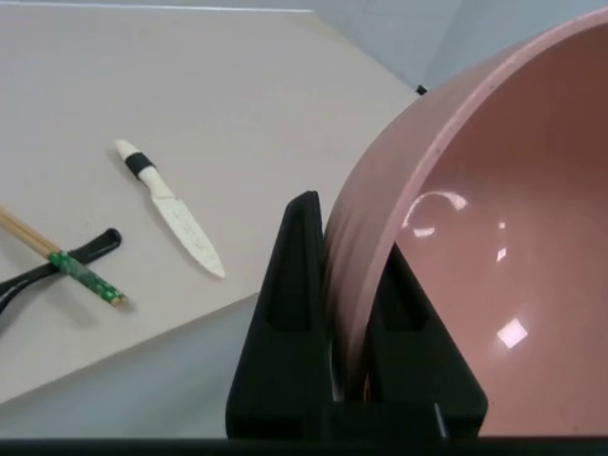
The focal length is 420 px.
<question>The point at (x=432, y=70) to the point at (x=67, y=285), how far?
(a) 5.705 m
(b) 2.722 m
(c) 1.299 m
(d) 0.620 m</question>
<answer>(c)</answer>
<question>How far from the camera would you say the point at (x=237, y=57) is?
(a) 0.735 m
(b) 1.084 m</question>
<answer>(a)</answer>
<question>Straight-line distance, the point at (x=71, y=205) to the point at (x=237, y=57)?
(a) 0.927 m
(b) 0.214 m
(c) 0.445 m</question>
<answer>(c)</answer>
<question>Say which is more distant from the camera: the point at (x=309, y=373) or the point at (x=67, y=285).
(a) the point at (x=67, y=285)
(b) the point at (x=309, y=373)</question>
<answer>(a)</answer>
<question>The point at (x=432, y=70) is how far from the camera?
(a) 0.630 m
(b) 1.344 m
(c) 0.920 m</question>
<answer>(b)</answer>
